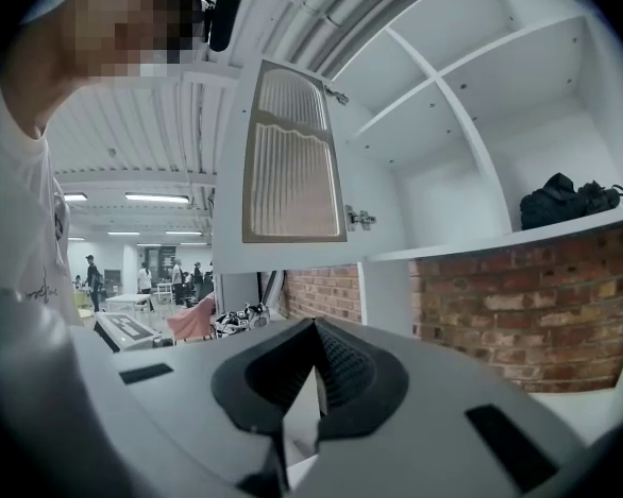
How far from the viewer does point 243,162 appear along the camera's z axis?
0.25 m

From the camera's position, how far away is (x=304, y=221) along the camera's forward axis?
30.0 cm

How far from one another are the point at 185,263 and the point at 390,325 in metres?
4.35

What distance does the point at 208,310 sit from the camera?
210.4 cm

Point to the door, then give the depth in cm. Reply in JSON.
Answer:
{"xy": [287, 168], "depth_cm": 29.6}

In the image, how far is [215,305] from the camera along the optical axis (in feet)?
7.49

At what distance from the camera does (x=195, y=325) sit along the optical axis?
1909 millimetres

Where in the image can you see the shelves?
(469, 87)

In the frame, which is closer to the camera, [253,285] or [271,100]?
[271,100]

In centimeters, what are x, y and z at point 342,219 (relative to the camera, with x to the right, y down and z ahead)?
(6.9, -6.5, 34.3)

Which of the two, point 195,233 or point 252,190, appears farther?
point 195,233

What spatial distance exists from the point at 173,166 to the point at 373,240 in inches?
122.56

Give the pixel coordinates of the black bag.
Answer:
(567, 200)

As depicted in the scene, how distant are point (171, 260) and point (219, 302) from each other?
2.44 m

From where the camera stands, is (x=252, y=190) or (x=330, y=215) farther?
(x=330, y=215)

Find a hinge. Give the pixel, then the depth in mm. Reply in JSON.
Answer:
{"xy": [357, 221], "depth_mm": 363}

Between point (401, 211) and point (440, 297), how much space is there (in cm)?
32.3

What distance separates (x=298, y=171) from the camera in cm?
30.7

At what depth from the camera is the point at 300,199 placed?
30.1cm

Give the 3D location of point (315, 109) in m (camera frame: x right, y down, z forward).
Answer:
(0.009, -0.385, 0.357)

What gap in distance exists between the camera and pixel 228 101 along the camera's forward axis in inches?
45.51
